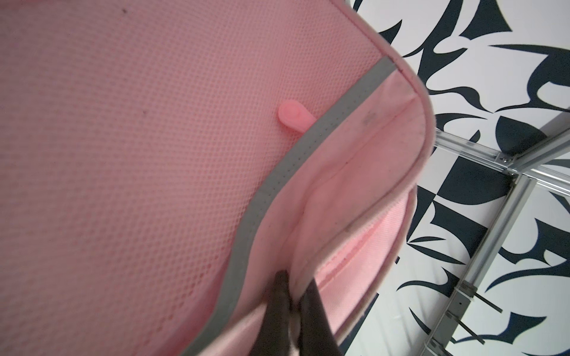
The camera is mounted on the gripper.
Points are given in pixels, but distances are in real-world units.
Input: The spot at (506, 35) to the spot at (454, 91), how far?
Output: 6 inches
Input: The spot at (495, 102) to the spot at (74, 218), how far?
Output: 25 inches
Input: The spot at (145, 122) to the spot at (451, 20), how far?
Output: 19 inches
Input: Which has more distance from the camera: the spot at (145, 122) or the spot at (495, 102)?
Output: the spot at (495, 102)
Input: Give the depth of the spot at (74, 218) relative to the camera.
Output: 2 inches
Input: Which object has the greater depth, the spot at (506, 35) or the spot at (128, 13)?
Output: the spot at (506, 35)
